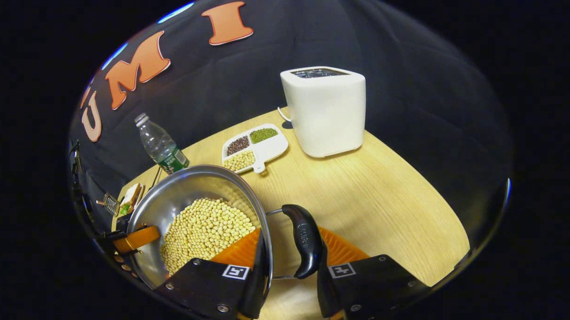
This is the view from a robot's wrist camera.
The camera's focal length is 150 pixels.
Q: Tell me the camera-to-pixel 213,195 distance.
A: around 21.0 cm
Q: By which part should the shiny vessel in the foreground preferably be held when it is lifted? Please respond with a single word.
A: Handle
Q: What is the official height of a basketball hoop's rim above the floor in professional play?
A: The rim stands 10 feet, or about 3.05 metres, above the floor.
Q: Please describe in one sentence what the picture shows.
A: A gripper is positioned near a metal vessel full of pale round beans, with a divided tray, a bottle and a white appliance-like object on a wooden-looking table.
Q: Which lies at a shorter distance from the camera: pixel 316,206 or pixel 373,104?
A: pixel 316,206
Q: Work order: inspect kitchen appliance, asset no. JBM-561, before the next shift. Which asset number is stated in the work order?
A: Asset no. JBM-561
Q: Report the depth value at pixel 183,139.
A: around 49.0 cm
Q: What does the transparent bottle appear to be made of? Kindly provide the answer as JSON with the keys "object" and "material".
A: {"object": "bottle", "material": "plastic"}
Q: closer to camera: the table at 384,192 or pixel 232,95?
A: the table at 384,192
